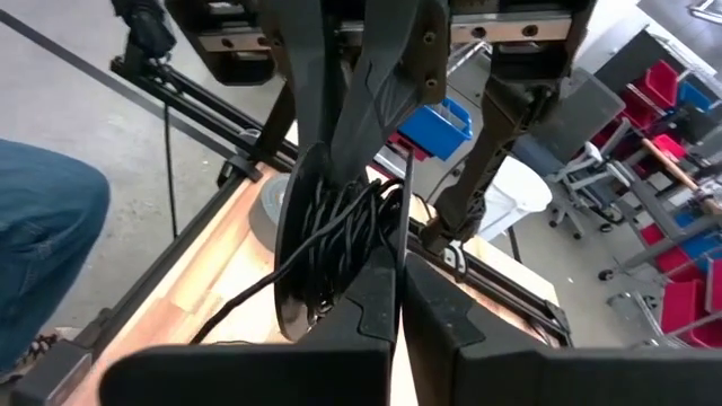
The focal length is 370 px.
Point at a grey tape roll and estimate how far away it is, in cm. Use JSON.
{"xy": [264, 214], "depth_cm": 51.3}
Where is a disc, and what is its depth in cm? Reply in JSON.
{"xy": [311, 164], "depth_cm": 12.6}
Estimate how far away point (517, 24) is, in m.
0.14
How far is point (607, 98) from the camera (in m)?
2.59
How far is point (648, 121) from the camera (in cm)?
372.6
